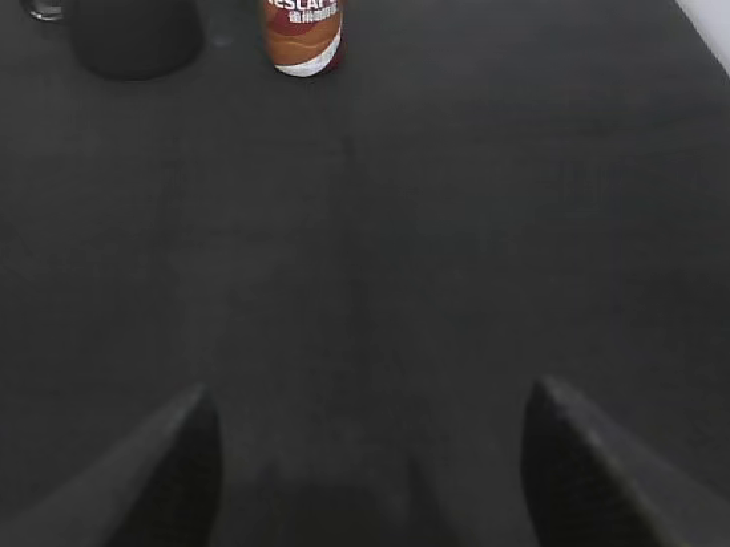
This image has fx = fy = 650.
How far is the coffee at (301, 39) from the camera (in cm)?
34.7
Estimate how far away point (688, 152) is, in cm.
33.8
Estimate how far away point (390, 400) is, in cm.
25.4
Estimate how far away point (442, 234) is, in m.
0.30
